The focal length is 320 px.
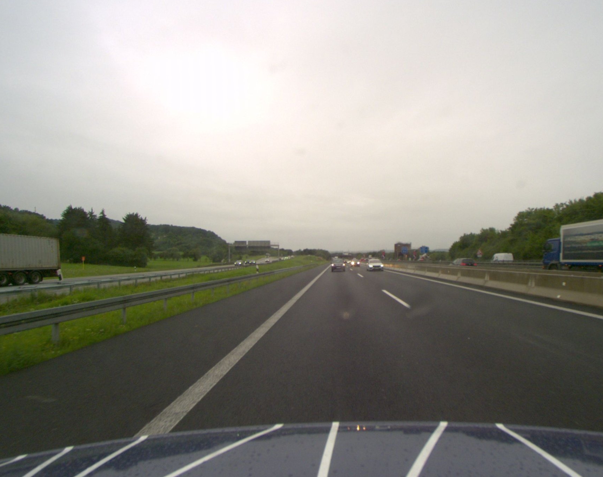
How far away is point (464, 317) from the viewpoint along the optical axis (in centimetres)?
800

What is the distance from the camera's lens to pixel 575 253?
19.3 metres

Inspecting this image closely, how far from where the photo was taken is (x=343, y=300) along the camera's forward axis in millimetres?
12390

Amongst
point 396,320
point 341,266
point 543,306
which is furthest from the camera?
point 341,266

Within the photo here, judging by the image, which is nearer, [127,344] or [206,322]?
[127,344]

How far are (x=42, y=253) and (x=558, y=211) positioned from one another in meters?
83.4

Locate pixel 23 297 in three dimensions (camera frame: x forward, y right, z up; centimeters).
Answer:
(1238, -966, -215)

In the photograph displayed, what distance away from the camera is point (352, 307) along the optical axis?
10.5 meters

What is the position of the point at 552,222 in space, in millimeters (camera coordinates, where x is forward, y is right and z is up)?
(62811, 53960, 3392)

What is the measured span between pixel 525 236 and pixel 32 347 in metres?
90.0

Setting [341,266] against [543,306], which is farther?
[341,266]

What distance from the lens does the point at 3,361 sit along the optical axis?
217 inches

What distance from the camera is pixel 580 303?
326 inches

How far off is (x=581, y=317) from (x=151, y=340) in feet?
34.3

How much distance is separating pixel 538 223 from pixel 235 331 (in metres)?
85.5

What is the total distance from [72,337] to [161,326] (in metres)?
2.18

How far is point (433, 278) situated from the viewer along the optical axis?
73.2ft

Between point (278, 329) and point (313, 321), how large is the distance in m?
1.22

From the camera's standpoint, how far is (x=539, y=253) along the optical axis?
209ft

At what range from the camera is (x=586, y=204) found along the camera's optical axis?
182 ft

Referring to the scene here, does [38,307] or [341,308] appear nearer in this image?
[341,308]

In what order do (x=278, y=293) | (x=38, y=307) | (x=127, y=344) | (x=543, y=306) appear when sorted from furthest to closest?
(x=278, y=293), (x=38, y=307), (x=543, y=306), (x=127, y=344)

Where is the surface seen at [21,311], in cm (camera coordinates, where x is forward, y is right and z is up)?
(1115, -880, -239)
